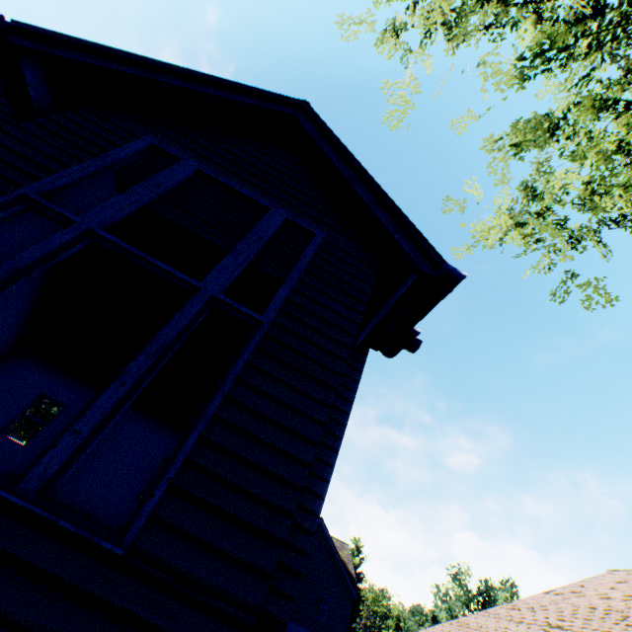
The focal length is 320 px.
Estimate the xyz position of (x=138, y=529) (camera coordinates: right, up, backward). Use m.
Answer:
(-1.00, -1.20, -1.78)

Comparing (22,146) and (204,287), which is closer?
(204,287)

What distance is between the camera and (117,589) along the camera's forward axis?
1623 mm

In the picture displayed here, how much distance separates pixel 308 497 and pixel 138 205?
11.3 ft

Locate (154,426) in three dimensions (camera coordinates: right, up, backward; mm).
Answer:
(-6171, -4208, -12078)

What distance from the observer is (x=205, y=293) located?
2.86m

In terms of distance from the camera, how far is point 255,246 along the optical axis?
3449 mm

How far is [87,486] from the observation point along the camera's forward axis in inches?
409

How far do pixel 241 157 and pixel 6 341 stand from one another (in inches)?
497

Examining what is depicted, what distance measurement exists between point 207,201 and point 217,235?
0.82 metres

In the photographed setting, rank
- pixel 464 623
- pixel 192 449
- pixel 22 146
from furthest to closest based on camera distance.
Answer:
pixel 464 623, pixel 22 146, pixel 192 449

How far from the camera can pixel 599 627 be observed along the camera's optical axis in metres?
7.39

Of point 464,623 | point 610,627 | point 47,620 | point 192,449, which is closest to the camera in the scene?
point 47,620

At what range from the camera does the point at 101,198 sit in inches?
179

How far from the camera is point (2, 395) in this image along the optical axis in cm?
1100

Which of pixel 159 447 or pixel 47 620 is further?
pixel 159 447

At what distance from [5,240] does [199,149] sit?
246 centimetres

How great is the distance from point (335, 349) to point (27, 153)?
3569mm

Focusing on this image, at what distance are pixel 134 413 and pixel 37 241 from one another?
10002 millimetres

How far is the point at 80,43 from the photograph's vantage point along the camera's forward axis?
3.47 metres

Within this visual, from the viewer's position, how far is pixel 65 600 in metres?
1.54

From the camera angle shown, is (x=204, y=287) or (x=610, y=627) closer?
(x=204, y=287)

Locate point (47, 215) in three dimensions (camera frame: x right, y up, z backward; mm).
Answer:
(-2396, 896, -2824)
